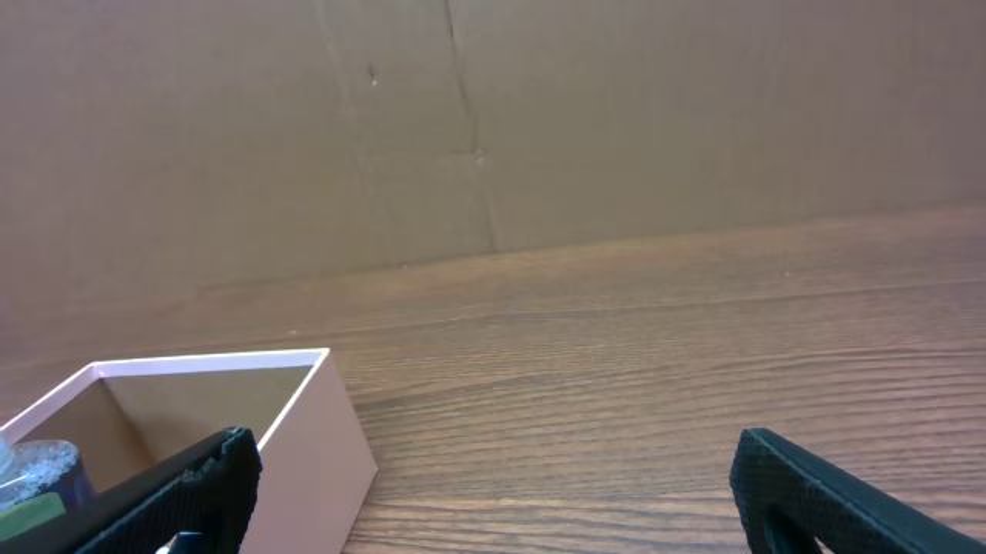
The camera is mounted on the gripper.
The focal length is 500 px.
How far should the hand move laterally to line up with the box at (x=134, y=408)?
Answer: Left: 0.251 m.
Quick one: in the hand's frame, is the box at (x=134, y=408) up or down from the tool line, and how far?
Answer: Down: 0.160 m.
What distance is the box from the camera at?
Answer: ~0.350 m.
